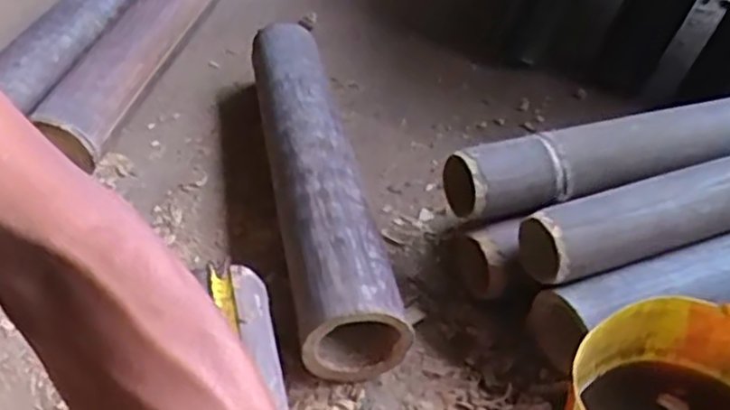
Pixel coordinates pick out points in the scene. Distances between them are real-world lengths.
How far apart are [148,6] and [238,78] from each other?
0.160 metres

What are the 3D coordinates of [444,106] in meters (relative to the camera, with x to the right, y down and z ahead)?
(0.101, -0.125, 0.912)

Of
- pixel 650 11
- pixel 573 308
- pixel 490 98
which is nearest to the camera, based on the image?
pixel 573 308

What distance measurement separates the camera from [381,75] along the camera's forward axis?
106.6 cm

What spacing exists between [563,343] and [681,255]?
0.111 metres

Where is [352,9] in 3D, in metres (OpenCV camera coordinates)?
(-0.018, -0.293, 1.078)

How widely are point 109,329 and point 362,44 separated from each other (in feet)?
2.830

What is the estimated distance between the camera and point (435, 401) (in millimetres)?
539

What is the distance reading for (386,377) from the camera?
552 millimetres

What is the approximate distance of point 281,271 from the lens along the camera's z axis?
63.9cm

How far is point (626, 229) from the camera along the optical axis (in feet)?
1.717

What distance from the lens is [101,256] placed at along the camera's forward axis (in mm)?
258

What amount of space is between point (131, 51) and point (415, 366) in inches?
20.12

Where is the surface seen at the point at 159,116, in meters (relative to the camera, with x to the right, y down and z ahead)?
(-0.238, -0.102, 0.835)

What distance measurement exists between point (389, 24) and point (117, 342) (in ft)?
2.773

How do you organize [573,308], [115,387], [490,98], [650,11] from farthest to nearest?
1. [490,98]
2. [650,11]
3. [573,308]
4. [115,387]

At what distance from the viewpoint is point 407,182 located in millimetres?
732

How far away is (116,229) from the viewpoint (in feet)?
0.882

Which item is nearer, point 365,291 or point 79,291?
point 79,291

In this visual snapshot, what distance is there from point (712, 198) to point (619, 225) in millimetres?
80

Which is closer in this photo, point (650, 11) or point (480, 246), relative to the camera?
point (480, 246)

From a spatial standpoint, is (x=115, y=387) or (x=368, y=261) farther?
(x=368, y=261)

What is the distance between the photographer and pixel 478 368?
0.559 m
